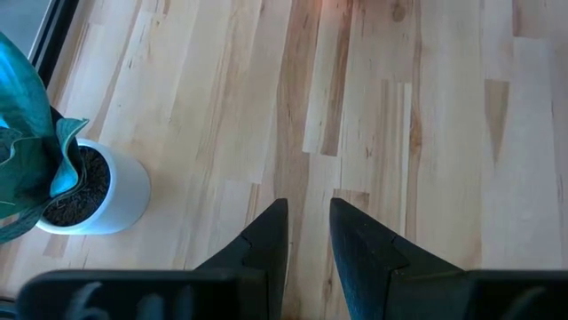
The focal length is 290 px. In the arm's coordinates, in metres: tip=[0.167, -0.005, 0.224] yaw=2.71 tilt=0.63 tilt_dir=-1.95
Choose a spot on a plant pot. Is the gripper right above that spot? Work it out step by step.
Plant pot: pixel (121, 209)
Spot straight below the gripper: (304, 234)
Offset right in the picture ≈ -0.197 m
Offset up in the picture ≈ 0.026 m
Picture right, in the arm's axes = (cos(yaw), sin(yaw)) = (cos(2.71), sin(2.71)) = (-0.908, 0.418)
Picture up, in the arm's axes = (-sin(yaw), cos(yaw)) = (-0.418, -0.908)
Move = offset right × picture right + offset up × picture up = -0.197 × (-0.908, 0.418) + 0.026 × (-0.418, -0.908) = (0.168, -0.106) m
Goal = tip + move = (0.167, -0.005) + (0.168, -0.106) = (0.335, -0.111) m
Distance to move = √(0.168² + (-0.106)²) = 0.199 m
Lined up (within 0.02 m)? 0.199 ≥ 0.02, so no
